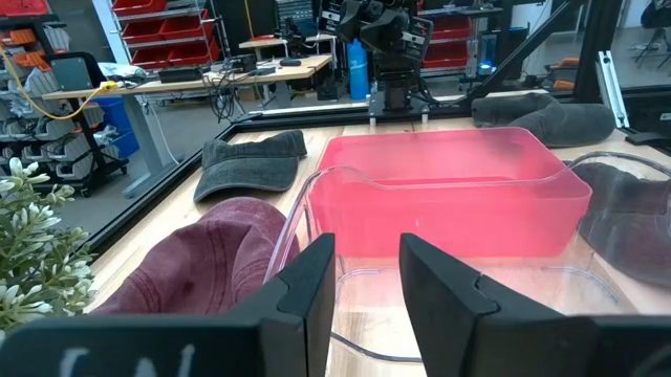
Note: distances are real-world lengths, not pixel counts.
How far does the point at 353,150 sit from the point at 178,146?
2741 mm

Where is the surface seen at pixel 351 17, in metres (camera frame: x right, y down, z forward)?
(0.020, -0.265, 0.511)

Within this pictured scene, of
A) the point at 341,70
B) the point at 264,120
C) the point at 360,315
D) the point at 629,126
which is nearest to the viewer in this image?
the point at 360,315

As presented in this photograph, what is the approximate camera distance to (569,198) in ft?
0.945

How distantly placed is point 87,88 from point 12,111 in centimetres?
66.6

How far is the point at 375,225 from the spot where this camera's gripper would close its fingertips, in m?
0.218

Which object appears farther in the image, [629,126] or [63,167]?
[63,167]

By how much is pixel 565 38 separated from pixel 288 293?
85.4 cm

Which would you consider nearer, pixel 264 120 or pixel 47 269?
pixel 47 269

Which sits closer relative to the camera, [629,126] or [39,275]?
[39,275]

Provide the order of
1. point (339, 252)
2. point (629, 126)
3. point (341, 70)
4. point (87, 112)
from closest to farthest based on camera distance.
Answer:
1. point (339, 252)
2. point (629, 126)
3. point (87, 112)
4. point (341, 70)

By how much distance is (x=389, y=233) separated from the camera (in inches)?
12.91

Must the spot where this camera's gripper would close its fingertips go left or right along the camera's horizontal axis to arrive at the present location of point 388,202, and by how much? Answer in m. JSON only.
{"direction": "right", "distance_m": 0.036}

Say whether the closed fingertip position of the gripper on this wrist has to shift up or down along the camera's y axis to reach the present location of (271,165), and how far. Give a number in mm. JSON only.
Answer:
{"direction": "up", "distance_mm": 59}

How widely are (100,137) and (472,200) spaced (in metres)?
3.127

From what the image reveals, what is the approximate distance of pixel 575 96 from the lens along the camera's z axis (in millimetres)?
684

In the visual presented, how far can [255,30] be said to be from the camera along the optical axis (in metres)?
3.608

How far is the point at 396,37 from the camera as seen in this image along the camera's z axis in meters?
0.538

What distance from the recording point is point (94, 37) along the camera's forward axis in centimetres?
344.4

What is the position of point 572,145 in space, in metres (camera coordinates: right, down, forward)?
(0.381, -0.077, 0.546)

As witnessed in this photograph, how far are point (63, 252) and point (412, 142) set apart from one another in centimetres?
35.0

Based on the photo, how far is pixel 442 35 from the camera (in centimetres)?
353.7

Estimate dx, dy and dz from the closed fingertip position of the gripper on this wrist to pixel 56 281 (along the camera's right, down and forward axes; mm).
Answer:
(-178, 34, 90)

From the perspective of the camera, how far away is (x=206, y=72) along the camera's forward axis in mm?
2131

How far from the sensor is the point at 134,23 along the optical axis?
348.7 cm

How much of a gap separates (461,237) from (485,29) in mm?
3827

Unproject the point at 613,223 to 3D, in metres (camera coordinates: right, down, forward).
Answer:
(0.282, 0.032, 0.343)
